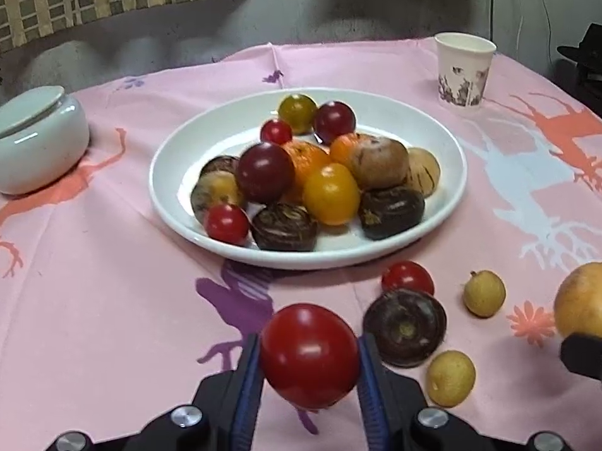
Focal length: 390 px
Input: Viewed upside down, would the paper cup look higher in the photo than the lidded white jar?
Output: no
Input: If you removed whichever of the lidded white jar or the paper cup is further right in the image, which would remain?
Output: the lidded white jar
Input: Is it false that the red tomato at 309,355 is bigger than the paper cup in real life?
Output: yes
Input: To get rid of the paper cup with a single half-width crop, which side should I cut away, right or left?
Output: right
Input: If the arms must not cross, with one working from the image's left and the other from its right, which object goes to the left arm, the red tomato at 309,355 or the lidded white jar?
Output: the lidded white jar
Input: If each had a box made to fit it snugly and you swapped their boxes, which would rattle around loosely, the paper cup or the red tomato at 309,355?
Output: the red tomato
